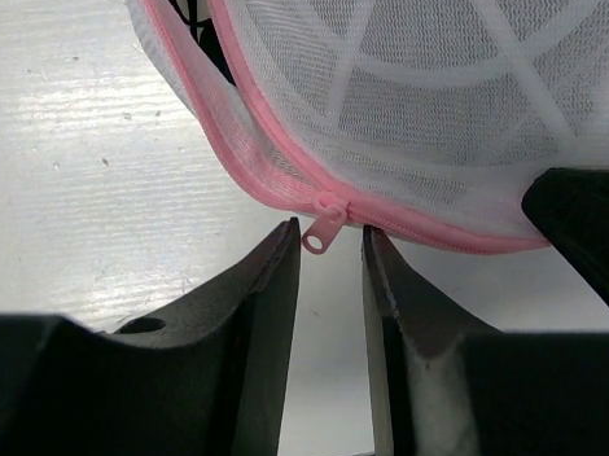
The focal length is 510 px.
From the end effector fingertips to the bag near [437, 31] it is 6.5cm.
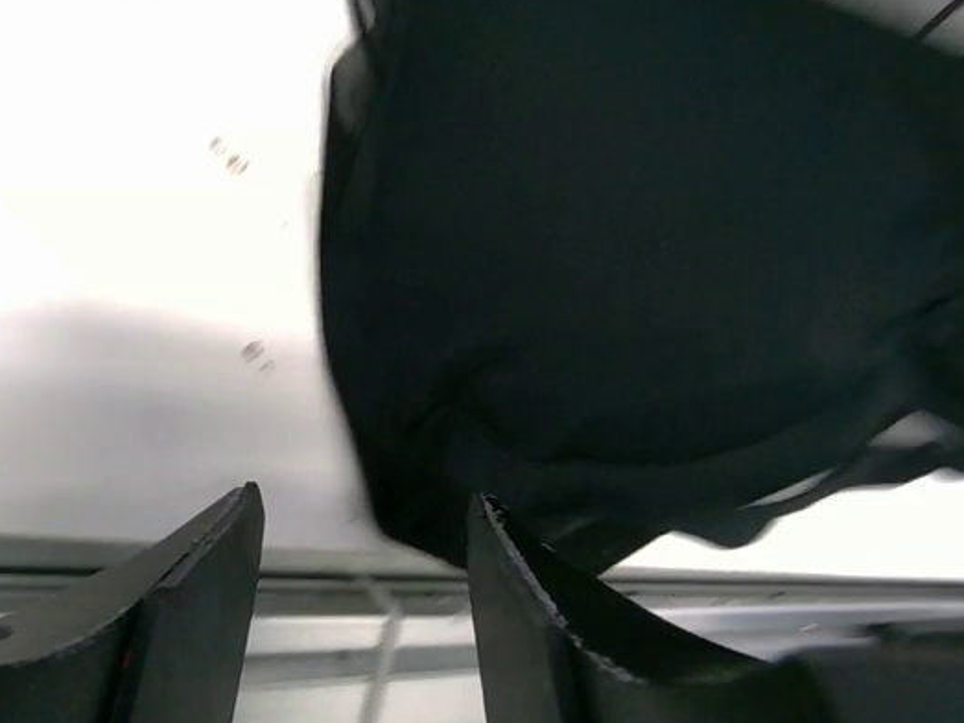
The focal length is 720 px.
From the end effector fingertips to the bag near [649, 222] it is 12.2cm.
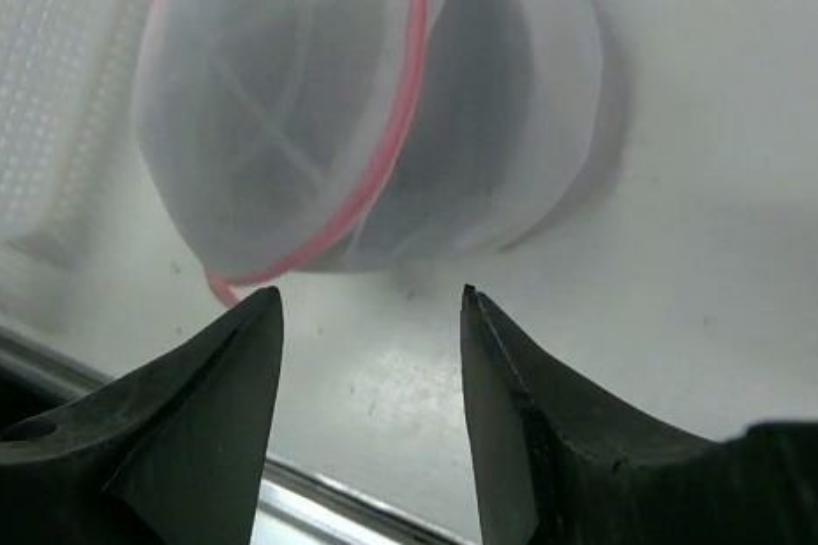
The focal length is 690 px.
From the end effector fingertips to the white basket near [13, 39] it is 36.1cm.
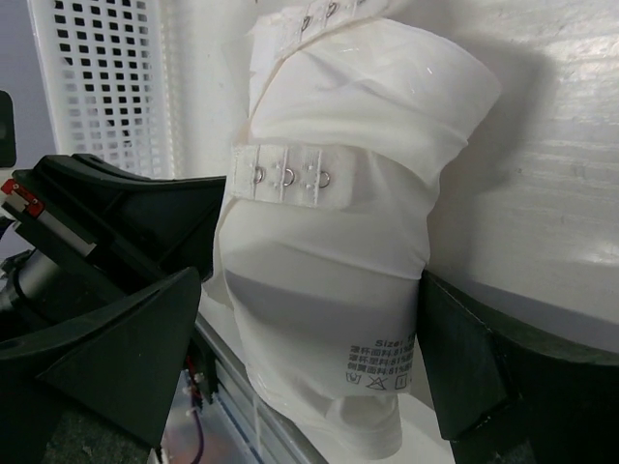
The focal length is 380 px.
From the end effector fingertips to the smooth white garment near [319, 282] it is 3.0cm.
